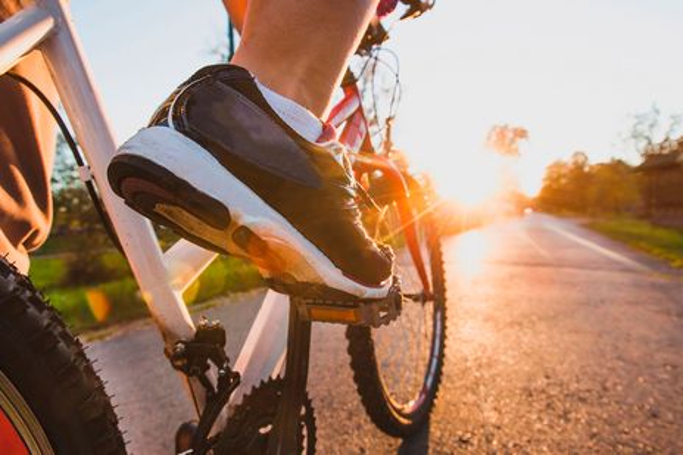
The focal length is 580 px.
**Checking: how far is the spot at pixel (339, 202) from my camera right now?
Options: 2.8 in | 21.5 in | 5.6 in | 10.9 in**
21.5 in

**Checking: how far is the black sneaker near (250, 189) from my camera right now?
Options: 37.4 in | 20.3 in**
20.3 in

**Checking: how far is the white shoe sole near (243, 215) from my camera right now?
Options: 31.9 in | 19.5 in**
19.5 in

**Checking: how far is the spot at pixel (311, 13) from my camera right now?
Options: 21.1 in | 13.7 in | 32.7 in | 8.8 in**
21.1 in

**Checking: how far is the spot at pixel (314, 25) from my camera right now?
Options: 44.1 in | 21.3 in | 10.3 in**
21.3 in

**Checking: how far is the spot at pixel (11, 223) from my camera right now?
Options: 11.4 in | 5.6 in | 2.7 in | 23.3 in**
23.3 in

